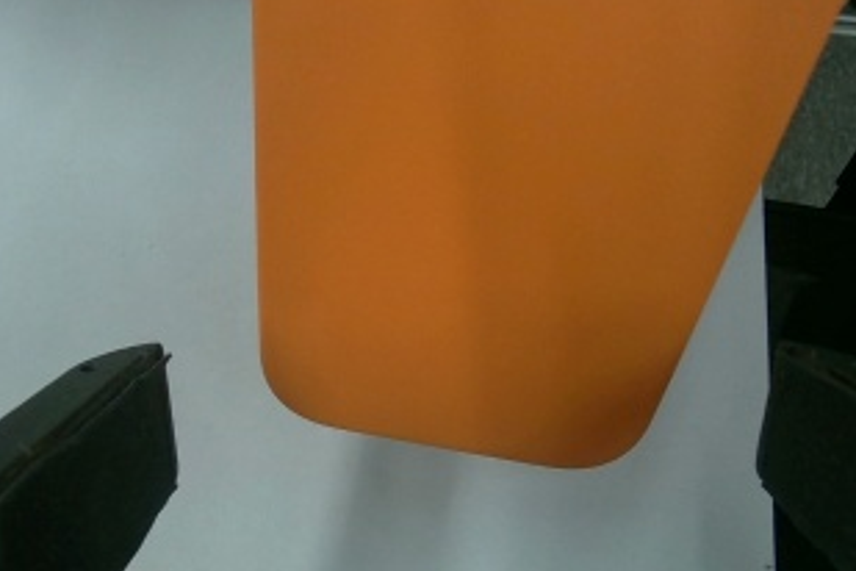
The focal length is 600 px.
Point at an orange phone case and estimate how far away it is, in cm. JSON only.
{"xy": [516, 139], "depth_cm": 8.4}
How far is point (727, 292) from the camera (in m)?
0.182
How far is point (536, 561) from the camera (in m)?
0.159
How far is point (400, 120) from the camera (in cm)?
8.5
